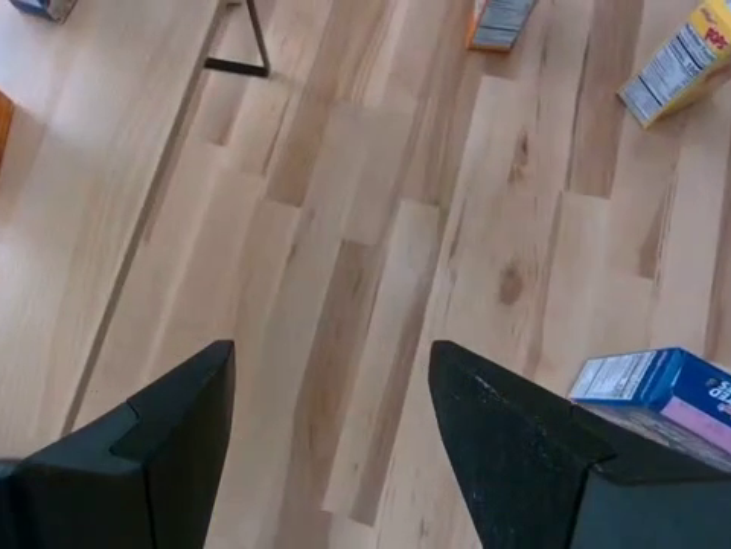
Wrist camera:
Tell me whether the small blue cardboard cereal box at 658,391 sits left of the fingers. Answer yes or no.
No
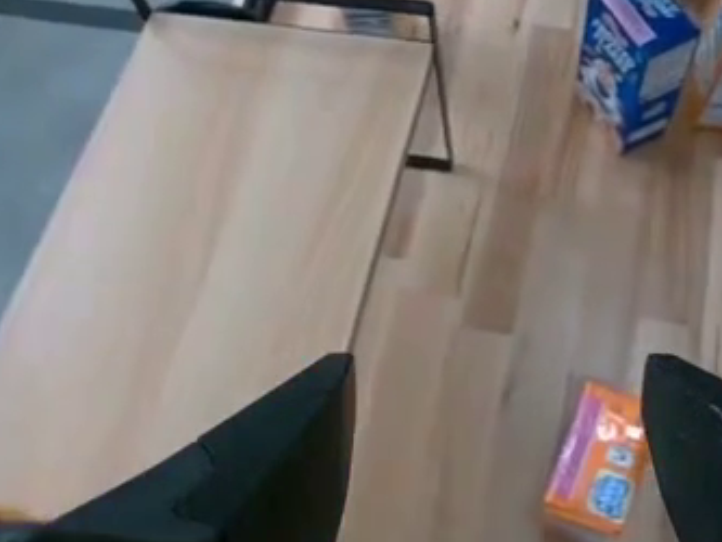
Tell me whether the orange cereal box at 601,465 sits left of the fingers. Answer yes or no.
No
